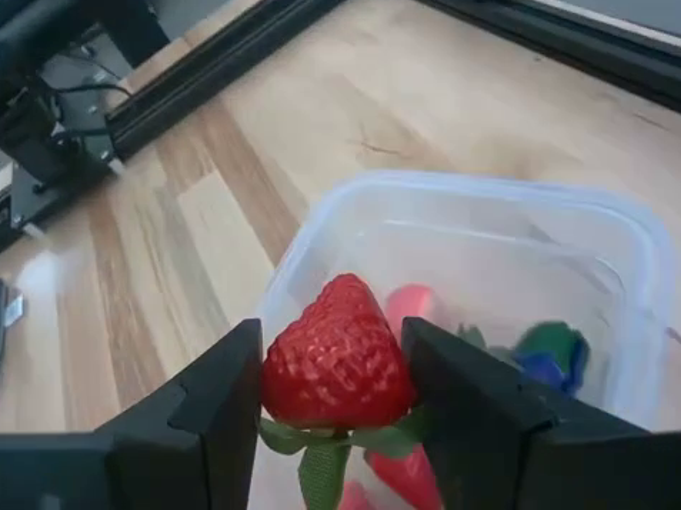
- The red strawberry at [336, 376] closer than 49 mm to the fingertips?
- Yes
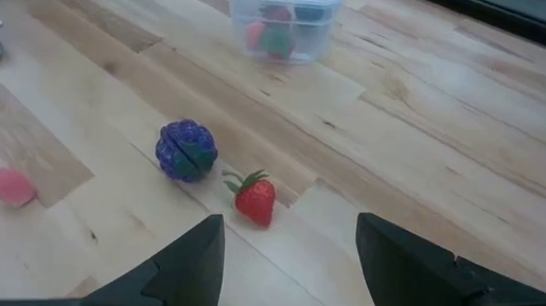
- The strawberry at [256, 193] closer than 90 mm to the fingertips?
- No
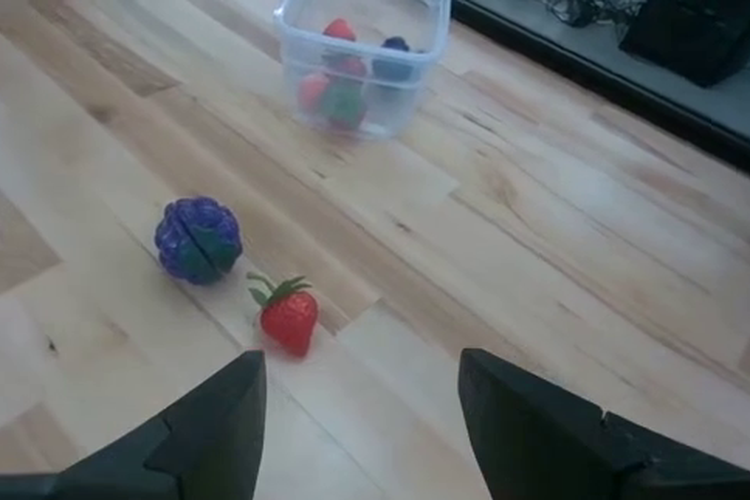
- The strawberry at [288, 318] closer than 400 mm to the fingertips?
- Yes
